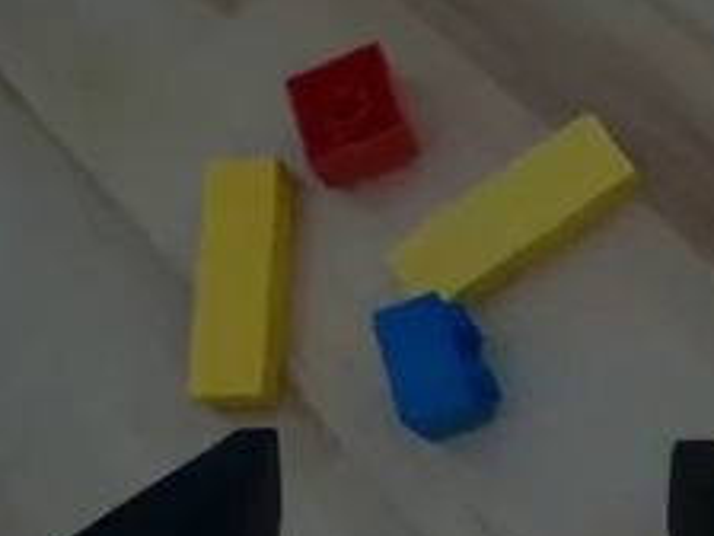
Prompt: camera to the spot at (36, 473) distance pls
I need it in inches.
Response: 13

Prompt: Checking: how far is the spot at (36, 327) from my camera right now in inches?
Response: 14

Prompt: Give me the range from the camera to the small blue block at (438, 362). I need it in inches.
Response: 11

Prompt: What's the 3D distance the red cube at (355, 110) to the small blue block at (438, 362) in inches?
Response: 3

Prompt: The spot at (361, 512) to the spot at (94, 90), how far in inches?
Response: 7

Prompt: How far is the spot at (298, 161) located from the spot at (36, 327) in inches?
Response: 4

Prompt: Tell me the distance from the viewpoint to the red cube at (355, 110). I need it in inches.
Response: 12

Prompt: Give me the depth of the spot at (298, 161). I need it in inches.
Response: 13

